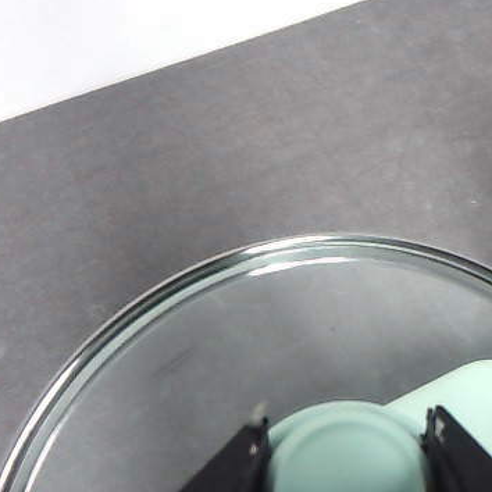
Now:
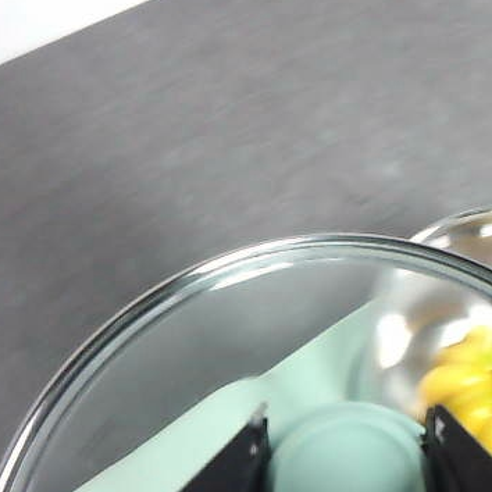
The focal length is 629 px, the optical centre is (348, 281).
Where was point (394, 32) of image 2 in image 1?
out of view
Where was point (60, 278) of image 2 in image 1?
hidden
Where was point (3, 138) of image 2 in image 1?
[248, 107]
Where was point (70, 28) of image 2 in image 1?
[311, 13]
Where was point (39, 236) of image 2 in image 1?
[276, 201]
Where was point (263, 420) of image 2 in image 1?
on the gripper
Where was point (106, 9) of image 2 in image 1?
out of view
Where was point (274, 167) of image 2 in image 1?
out of view
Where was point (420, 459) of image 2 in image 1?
on the gripper
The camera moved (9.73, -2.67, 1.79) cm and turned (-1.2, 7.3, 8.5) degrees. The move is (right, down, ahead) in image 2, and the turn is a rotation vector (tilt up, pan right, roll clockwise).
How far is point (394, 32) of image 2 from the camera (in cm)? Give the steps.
Match in image 1: out of view, so can't triangulate
Estimated depth: about 59.8 cm
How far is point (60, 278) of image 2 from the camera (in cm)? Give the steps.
Match in image 1: hidden, so can't triangulate
Estimated depth: about 44.5 cm
